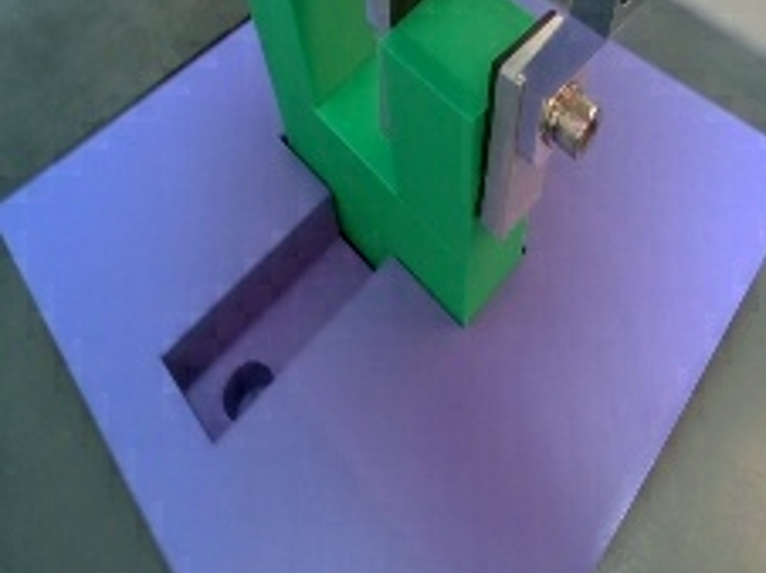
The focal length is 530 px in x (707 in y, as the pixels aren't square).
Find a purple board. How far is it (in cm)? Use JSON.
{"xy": [411, 500], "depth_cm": 15.0}
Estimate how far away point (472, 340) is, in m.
0.173
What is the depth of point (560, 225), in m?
0.193
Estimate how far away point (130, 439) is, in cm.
16.2
